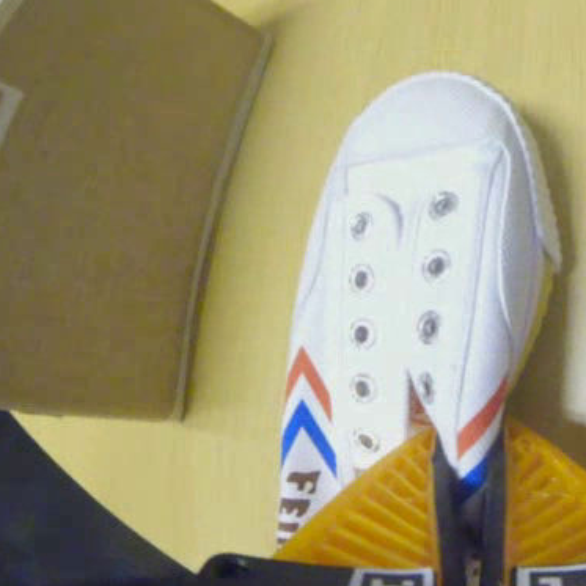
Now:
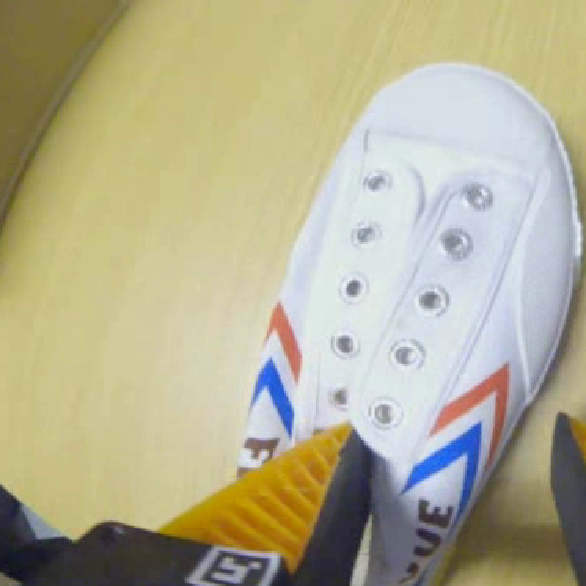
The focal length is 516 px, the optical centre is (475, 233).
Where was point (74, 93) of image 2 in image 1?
[243, 149]
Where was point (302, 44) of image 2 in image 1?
[549, 39]
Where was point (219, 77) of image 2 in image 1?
hidden
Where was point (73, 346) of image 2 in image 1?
hidden
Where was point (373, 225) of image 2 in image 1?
moved
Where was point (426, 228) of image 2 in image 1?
moved
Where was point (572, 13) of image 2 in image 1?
out of view
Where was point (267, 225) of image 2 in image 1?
out of view
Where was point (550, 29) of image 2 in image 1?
out of view
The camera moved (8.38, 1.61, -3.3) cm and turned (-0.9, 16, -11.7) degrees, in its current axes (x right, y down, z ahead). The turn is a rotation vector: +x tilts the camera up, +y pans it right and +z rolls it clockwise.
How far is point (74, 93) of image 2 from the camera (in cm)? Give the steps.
Same point in image 1: (243, 149)
Lens distortion: too large to triangulate
Depth by eye: about 26.4 cm
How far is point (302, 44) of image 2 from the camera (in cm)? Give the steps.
Same point in image 1: (549, 39)
Lens distortion: too large to triangulate
Depth by eye: about 24.4 cm
